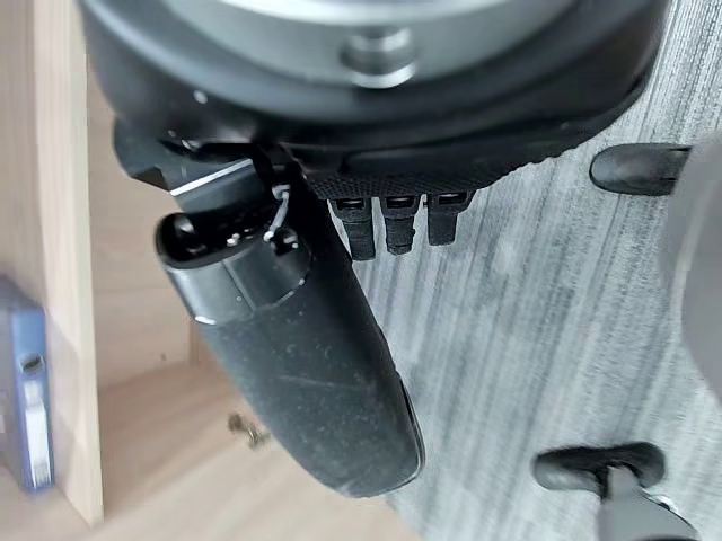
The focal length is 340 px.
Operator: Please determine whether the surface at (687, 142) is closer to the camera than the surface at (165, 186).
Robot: No.
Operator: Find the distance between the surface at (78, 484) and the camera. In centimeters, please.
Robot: 46.0 centimetres.
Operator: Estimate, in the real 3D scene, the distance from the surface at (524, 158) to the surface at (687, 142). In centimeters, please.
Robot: 56.7 centimetres.
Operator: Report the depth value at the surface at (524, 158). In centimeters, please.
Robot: 6.3 centimetres.
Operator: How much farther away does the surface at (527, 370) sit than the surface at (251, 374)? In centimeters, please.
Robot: 51.5 centimetres.
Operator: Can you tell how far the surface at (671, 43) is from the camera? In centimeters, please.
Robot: 43.0 centimetres.
